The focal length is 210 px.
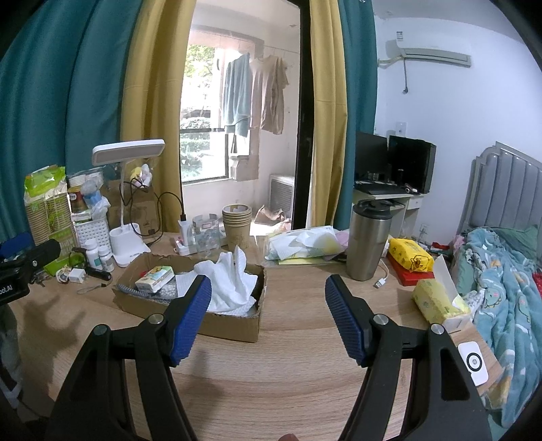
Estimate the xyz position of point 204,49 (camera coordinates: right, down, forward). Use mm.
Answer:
(-607, -1647, 1428)

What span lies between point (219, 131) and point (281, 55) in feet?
3.929

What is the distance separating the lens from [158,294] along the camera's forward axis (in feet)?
1.033

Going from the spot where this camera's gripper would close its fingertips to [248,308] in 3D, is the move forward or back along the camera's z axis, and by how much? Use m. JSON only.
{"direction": "forward", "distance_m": 0.152}

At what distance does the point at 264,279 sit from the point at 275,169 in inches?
100.33

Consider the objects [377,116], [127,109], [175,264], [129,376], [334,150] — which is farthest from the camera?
[377,116]

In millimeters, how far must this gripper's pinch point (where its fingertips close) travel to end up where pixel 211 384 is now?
211

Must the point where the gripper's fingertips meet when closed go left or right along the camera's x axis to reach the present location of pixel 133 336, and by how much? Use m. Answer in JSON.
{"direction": "left", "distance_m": 0.055}

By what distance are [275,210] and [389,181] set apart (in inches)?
59.16

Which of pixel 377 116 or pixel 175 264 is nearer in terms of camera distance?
pixel 175 264

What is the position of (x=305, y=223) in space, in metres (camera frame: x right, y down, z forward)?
(0.276, 0.008, 1.530)

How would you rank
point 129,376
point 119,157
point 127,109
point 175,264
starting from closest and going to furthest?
point 129,376 < point 119,157 < point 175,264 < point 127,109

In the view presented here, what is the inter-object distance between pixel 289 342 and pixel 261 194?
2.599 m

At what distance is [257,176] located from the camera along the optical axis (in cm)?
268.7

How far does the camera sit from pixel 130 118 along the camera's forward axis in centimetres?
50.3

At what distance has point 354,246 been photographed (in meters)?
0.410

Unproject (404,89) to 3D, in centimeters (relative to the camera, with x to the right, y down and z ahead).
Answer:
(138.8, -134.1, 144.9)

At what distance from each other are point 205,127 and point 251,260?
217.9 cm

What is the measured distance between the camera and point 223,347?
27.1 centimetres

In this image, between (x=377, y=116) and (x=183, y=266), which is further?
(x=377, y=116)

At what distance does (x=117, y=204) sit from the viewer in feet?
1.583

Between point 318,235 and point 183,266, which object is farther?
point 318,235

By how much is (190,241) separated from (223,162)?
218.8 cm

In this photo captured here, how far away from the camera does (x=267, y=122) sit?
1670 mm

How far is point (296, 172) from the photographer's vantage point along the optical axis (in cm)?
134.1

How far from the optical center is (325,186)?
105.7cm

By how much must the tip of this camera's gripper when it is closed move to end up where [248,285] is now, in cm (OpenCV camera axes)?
(-3.1, 6.2, 18.3)
